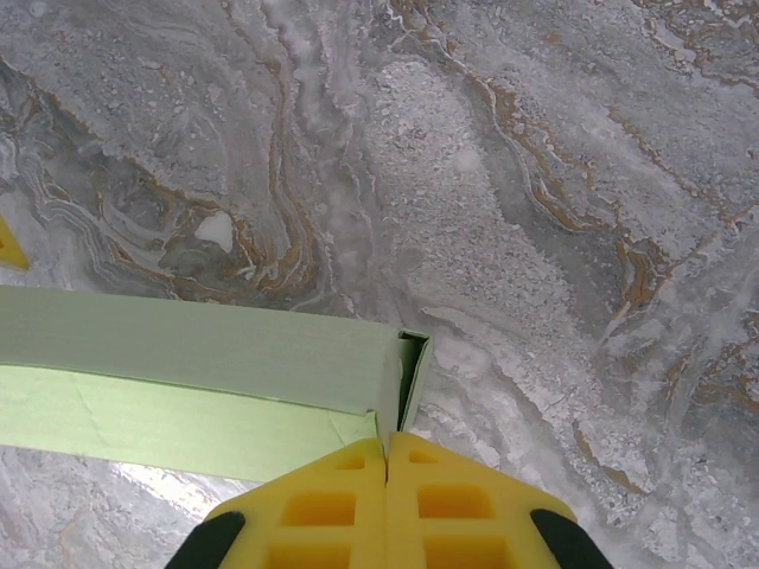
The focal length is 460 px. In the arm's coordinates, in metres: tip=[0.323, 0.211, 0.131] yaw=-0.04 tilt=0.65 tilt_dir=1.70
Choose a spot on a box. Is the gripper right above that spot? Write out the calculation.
Box: pixel (190, 350)
Where the gripper would land: (418, 415)
Offset right in the picture ≈ -0.051 m
Offset up in the picture ≈ 0.024 m
Picture right, in the arm's axes = (cos(yaw), sin(yaw)) = (cos(-0.04), sin(-0.04)) = (0.999, -0.040)
Picture up, in the arm's axes = (-sin(yaw), cos(yaw)) = (0.040, 0.999)
Move = offset right · picture right + offset up · picture up = -0.051 · (0.999, -0.040) + 0.024 · (0.040, 0.999) = (-0.050, 0.026) m
Goal = tip + move = (0.323, 0.211) + (-0.050, 0.026) = (0.273, 0.237) m
Distance to move = √((-0.050)² + 0.026²) = 0.056 m
Lined up (within 0.02 m)? 0.056 ≥ 0.02, so no
